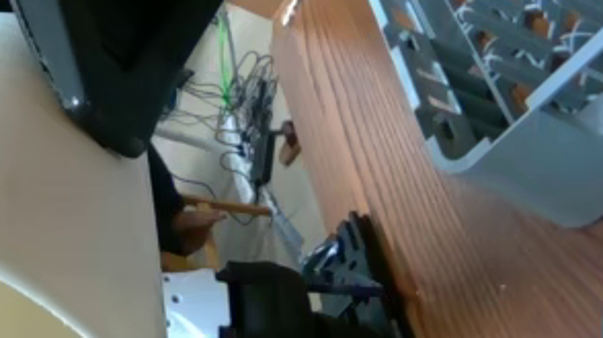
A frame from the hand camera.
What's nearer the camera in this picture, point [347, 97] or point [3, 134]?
point [3, 134]
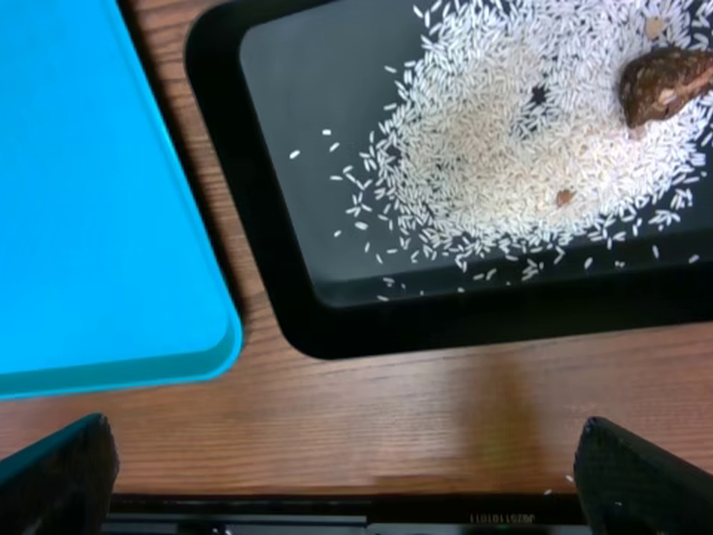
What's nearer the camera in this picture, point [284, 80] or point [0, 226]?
point [284, 80]
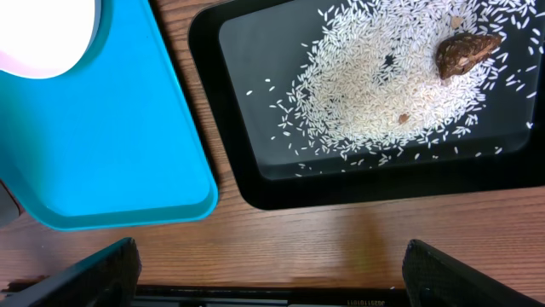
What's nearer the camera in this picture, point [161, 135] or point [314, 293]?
point [161, 135]
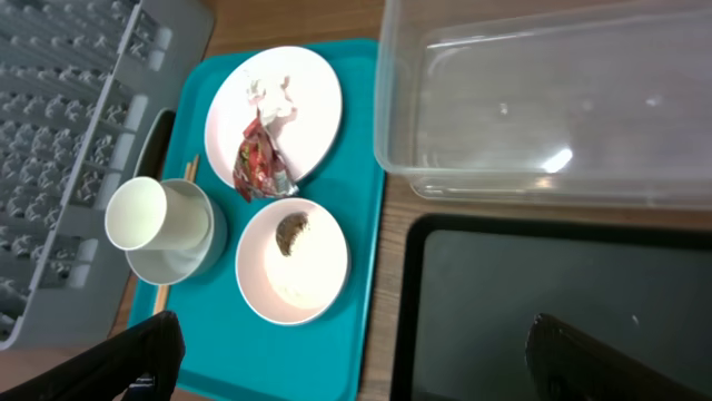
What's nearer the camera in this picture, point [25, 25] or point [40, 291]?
point [40, 291]
